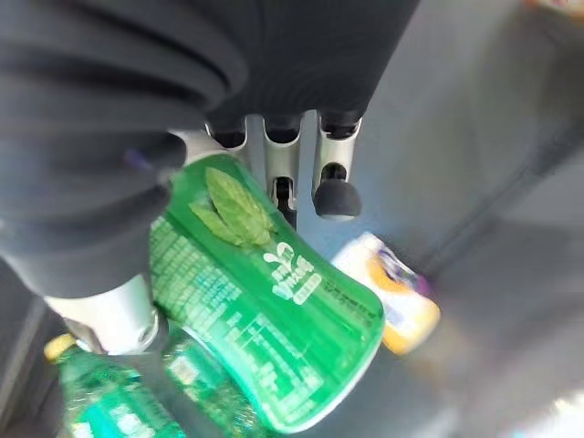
- farther from camera (the spot at x=364, y=38 vs the spot at x=552, y=391): the spot at x=552, y=391
- the spot at x=307, y=82 depth value: 2.8 in
- measured depth of the spot at x=258, y=68: 2.6 in
- depth at the spot at x=235, y=236: 3.4 in
- distance camera to the spot at x=533, y=378: 6.4 in
- depth of the spot at x=242, y=182: 3.7 in
- dist the spot at x=235, y=236 to the spot at x=307, y=82: 1.8 in
